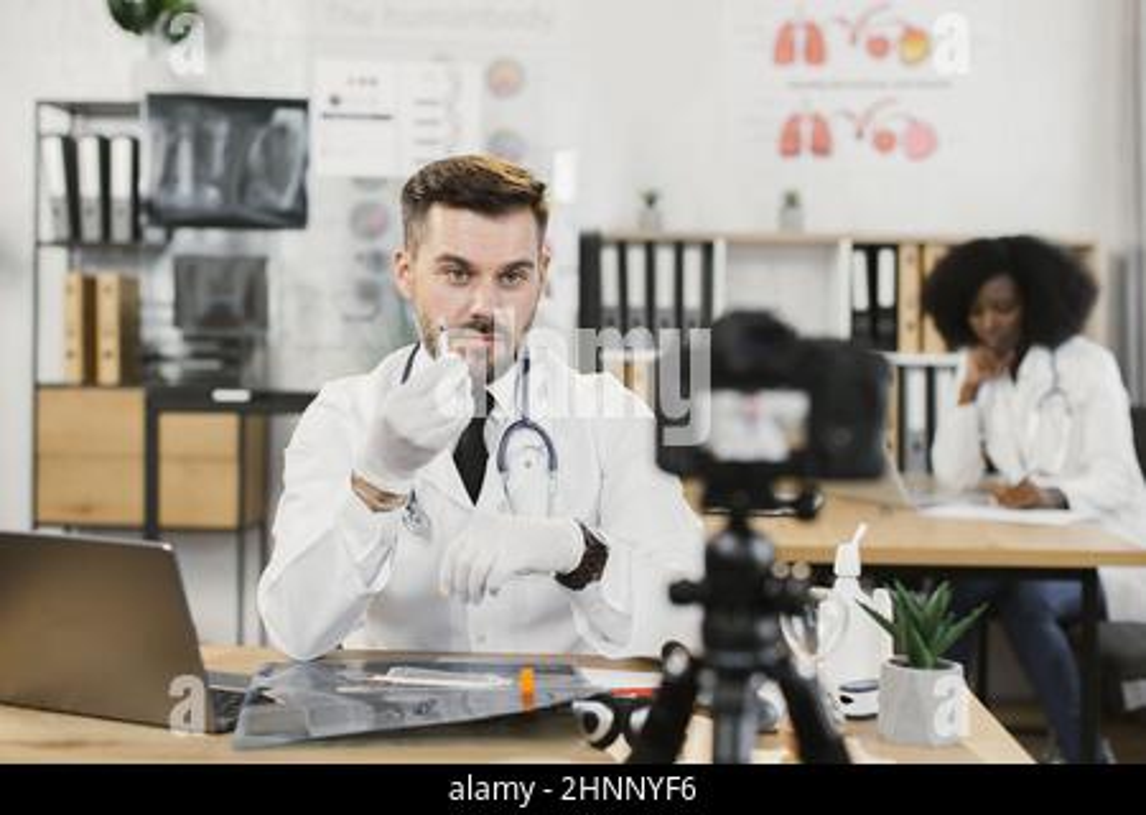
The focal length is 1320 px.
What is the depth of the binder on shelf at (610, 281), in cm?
378.5
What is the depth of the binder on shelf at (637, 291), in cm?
379.3
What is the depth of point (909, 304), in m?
3.75
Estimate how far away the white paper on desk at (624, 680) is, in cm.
130.5
